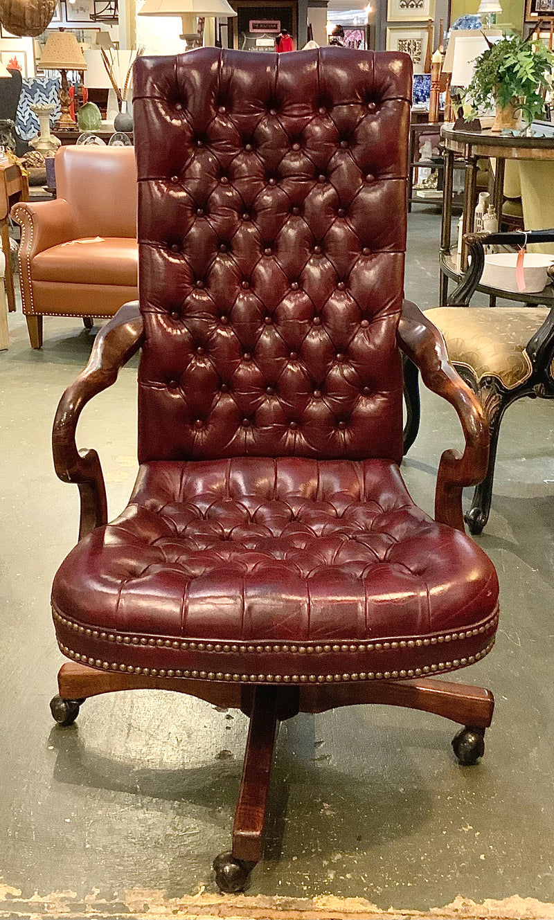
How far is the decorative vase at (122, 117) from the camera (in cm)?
569.9
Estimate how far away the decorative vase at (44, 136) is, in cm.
628.5
